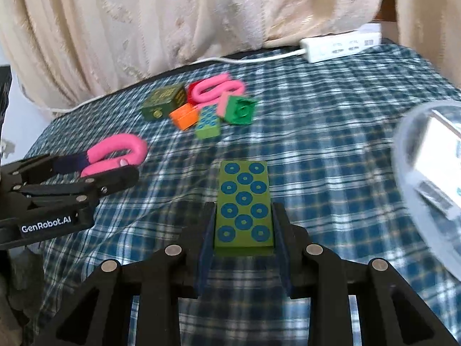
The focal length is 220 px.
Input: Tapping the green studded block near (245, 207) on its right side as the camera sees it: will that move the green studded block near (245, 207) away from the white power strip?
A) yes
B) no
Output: A
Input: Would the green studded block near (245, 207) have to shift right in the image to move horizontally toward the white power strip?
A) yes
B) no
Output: A
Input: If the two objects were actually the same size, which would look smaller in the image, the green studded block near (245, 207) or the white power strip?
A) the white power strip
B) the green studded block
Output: A
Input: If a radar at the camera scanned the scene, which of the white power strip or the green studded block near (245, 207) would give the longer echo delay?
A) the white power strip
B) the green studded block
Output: A
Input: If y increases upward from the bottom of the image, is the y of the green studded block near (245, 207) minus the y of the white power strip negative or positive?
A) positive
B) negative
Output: B
